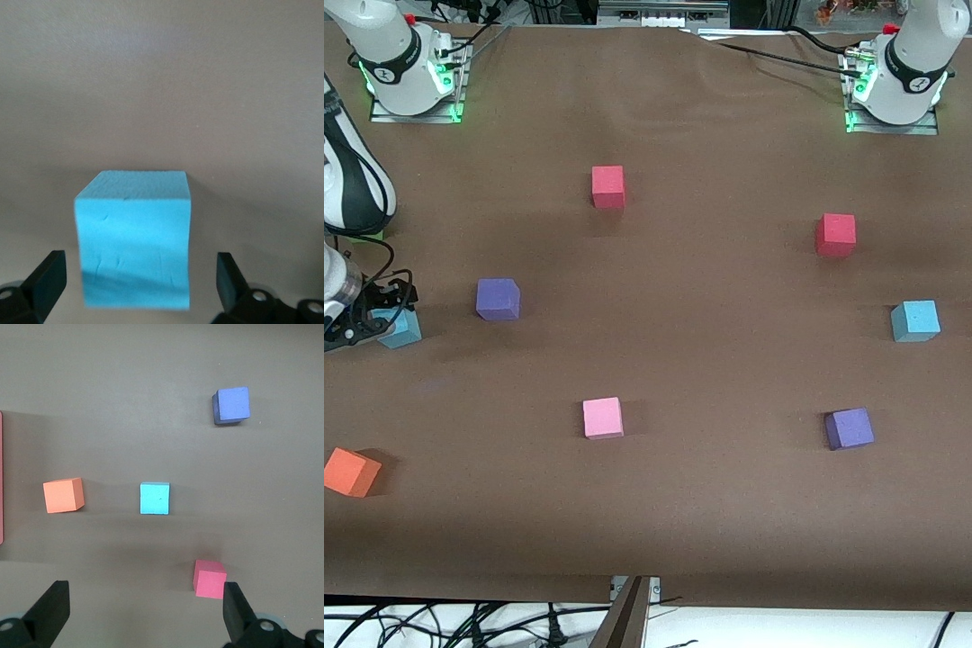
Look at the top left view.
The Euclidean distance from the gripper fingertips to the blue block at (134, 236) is 0.040 meters.
